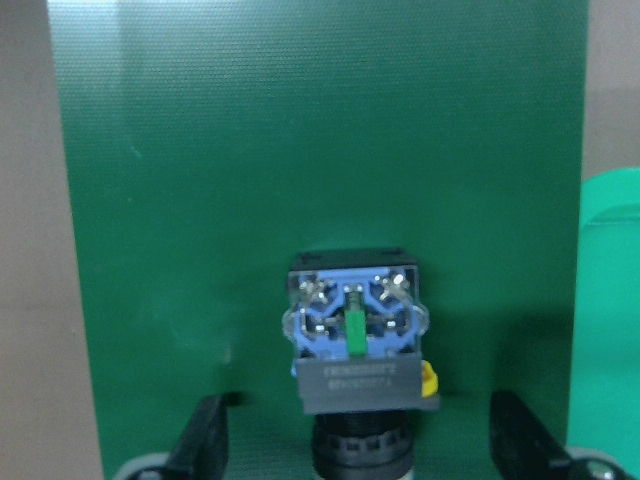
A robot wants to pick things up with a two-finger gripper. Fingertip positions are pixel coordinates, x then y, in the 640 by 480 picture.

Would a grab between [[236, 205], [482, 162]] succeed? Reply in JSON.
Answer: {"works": false, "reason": "misses"}

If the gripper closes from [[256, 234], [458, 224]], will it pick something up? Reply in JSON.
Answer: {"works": false, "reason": "slips"}

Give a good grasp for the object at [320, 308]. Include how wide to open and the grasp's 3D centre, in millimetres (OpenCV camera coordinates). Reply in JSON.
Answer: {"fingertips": [[250, 329], [459, 321]], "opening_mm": 67, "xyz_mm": [9, 28, 148]}

